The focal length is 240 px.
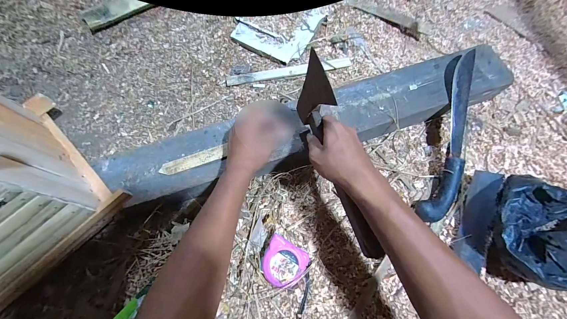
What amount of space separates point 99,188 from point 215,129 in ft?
0.72

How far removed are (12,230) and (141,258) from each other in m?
0.19

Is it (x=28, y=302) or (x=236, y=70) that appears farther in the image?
(x=236, y=70)

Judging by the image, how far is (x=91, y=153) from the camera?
51.1 cm

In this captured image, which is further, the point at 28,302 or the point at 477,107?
the point at 477,107

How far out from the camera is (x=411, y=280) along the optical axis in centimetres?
26.8

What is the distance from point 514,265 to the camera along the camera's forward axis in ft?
1.29

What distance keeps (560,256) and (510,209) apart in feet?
0.44

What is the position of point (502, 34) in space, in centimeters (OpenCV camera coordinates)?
(62.0, -35.6, 68.7)

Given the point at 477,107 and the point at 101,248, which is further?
the point at 477,107

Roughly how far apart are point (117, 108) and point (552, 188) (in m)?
0.90

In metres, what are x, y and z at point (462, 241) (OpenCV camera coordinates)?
(0.338, 0.154, 0.457)

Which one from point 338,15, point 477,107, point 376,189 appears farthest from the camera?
point 338,15

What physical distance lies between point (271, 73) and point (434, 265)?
494 millimetres

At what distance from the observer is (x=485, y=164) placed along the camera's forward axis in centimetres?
52.5

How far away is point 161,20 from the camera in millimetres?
617

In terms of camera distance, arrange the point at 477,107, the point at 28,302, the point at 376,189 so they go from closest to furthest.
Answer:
1. the point at 376,189
2. the point at 28,302
3. the point at 477,107

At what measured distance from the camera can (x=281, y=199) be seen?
0.48 metres

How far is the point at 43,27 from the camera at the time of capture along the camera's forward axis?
58.5 cm

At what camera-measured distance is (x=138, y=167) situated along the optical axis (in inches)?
17.24

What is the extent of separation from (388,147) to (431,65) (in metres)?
0.20

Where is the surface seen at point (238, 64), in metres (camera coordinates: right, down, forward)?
(-0.111, -0.235, 0.598)

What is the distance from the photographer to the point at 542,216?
392 millimetres
